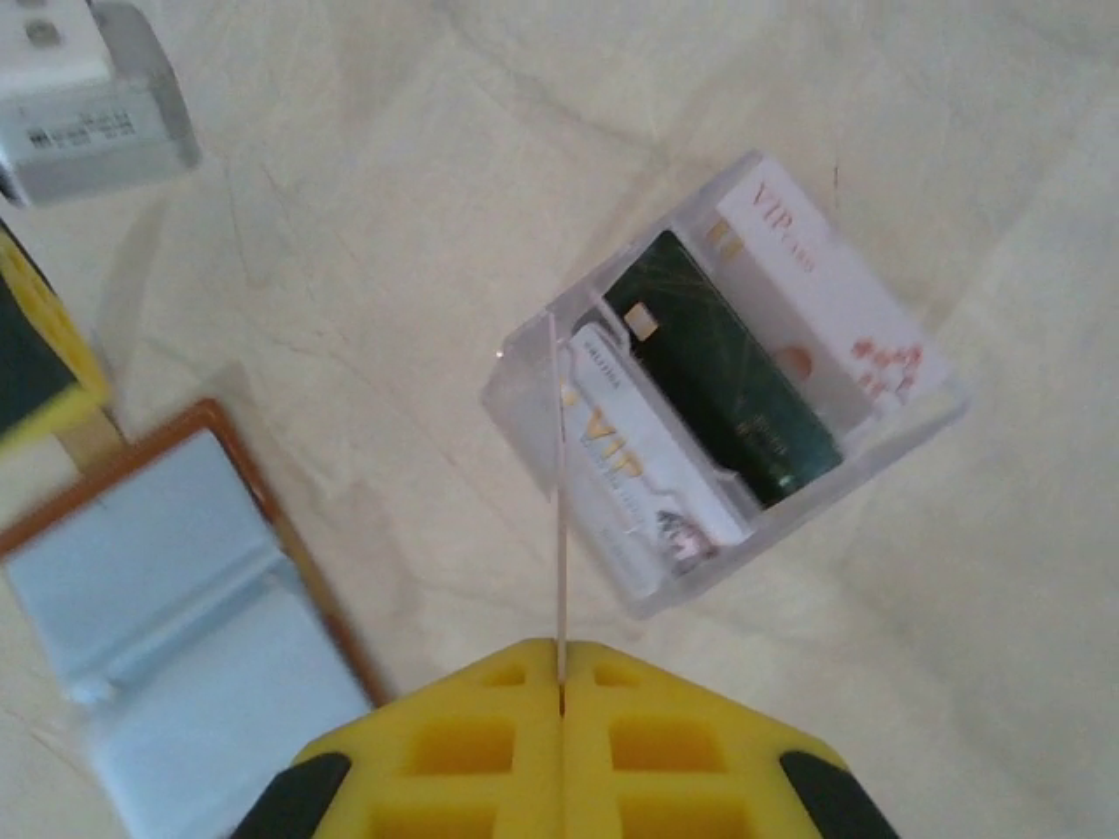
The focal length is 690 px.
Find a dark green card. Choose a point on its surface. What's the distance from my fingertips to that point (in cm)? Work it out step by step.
Where the fingertips would meet: pixel (562, 680), depth ≈ 9.3 cm
Dark green card: pixel (724, 385), depth ≈ 21.9 cm
Ahead = object depth - fingertip depth = 21.9 - 9.3 = 12.6 cm
Right of the fingertips ≈ 5.4 cm
Down from the fingertips ≈ -4.7 cm
Distance = sqrt(ahead^2 + right^2 + down^2) = sqrt(12.6^2 + 5.4^2 + (-4.7)^2) = 14.5 cm
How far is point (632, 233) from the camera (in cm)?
27.9
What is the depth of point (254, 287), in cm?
28.5
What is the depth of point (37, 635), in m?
0.255
